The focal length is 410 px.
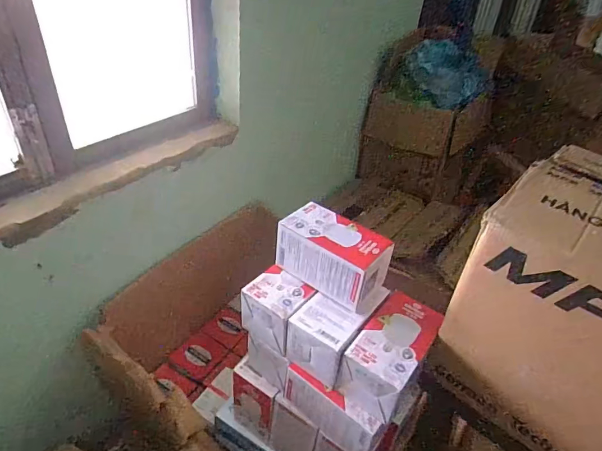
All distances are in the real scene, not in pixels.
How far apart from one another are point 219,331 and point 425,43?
1.347 meters

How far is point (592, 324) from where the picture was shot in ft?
1.401

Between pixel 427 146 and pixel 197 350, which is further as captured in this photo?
pixel 427 146

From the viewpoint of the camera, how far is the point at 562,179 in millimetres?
505

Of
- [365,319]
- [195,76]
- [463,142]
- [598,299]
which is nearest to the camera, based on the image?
[598,299]

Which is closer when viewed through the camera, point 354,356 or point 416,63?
point 354,356

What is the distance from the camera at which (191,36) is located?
3.112ft

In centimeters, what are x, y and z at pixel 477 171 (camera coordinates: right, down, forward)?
(64.0, -19.6, 149.5)

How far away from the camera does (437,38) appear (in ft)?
5.434

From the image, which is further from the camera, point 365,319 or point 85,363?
point 85,363

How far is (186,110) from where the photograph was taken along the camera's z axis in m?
1.034

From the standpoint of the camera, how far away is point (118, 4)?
0.823 meters

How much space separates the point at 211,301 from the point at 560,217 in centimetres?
95.6

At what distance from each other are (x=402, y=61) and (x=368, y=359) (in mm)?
1455

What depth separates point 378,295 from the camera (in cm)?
61.9

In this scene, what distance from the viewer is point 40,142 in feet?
2.420

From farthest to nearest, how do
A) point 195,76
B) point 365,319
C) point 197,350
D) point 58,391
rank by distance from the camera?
point 197,350
point 195,76
point 58,391
point 365,319

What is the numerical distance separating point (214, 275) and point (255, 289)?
62.8 cm

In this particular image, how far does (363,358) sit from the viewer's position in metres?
0.524

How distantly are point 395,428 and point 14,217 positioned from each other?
699 mm

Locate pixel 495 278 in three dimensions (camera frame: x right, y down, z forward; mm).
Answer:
(225, 61, 477)

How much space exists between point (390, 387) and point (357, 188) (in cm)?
140.1

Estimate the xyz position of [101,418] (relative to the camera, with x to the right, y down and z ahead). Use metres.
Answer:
(-0.421, 0.407, 0.871)
